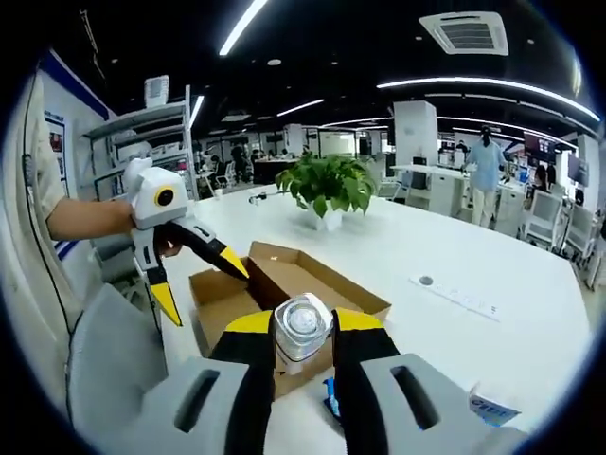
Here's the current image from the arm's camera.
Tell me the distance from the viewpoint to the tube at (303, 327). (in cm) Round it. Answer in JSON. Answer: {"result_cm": 10}
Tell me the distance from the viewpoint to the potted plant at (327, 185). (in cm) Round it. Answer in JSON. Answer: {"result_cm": 68}
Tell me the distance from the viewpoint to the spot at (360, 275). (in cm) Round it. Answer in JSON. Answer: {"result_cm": 50}
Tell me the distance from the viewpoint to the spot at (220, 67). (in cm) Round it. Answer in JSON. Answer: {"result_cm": 236}
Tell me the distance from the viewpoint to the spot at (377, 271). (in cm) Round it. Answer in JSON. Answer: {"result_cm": 50}
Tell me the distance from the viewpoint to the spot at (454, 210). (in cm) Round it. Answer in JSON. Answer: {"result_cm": 255}
